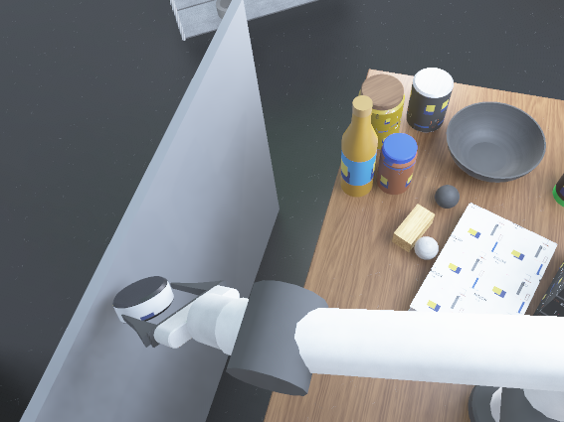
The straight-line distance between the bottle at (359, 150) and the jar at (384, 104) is 118 millimetres.
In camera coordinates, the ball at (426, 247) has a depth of 893 millimetres.
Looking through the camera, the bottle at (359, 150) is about 871 millimetres away.
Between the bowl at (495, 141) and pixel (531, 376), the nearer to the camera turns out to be pixel (531, 376).
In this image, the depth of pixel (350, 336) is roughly 525 millimetres.
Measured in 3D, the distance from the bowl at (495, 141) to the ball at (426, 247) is 292 millimetres.
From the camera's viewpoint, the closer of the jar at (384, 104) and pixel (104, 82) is the jar at (384, 104).
